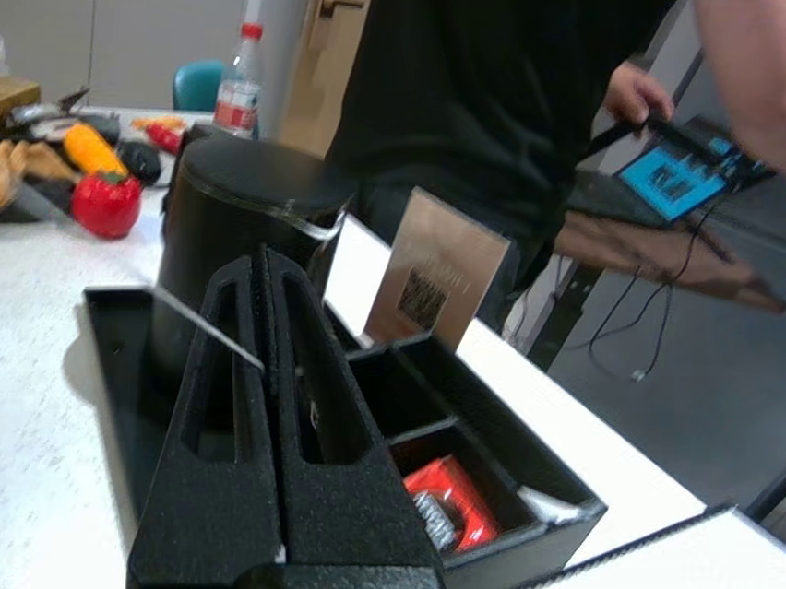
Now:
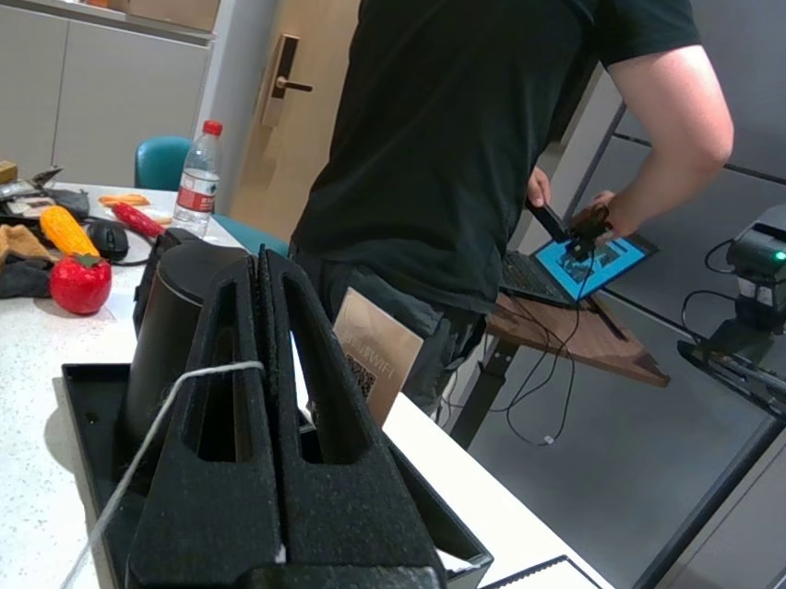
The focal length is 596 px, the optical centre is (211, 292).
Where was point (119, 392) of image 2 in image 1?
[144, 320]
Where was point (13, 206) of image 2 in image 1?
[36, 129]
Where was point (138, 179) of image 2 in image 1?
[176, 104]
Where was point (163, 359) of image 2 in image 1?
[191, 272]
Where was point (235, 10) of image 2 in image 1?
out of view
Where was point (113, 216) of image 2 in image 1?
[145, 138]
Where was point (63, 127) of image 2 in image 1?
[97, 60]
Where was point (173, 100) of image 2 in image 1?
[213, 25]
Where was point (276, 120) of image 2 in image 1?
[324, 42]
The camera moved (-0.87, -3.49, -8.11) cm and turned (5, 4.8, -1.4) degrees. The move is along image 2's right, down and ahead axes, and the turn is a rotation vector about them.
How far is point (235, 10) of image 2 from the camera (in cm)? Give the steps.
Same point in image 1: out of view, so can't triangulate
Estimated depth ≈ 233.9 cm
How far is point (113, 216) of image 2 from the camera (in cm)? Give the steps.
Same point in image 1: (145, 138)
Lens distortion: small
Without the rotation = (145, 138) rotated by (-5, -4.8, 1.4) degrees = (99, 189)
Parallax in y = 189 - 216 = -27 px
Pixels from centre = 189 - 292 = -103 px
Depth = (focal length × move down - pixels from centre × move ahead) / parallax = (596 × (-3.49) - (-103) × (-8.11)) / (-27) = (-2080.04 - 835.33) / (-27) = -2915.37 / (-27) = 108.0 cm
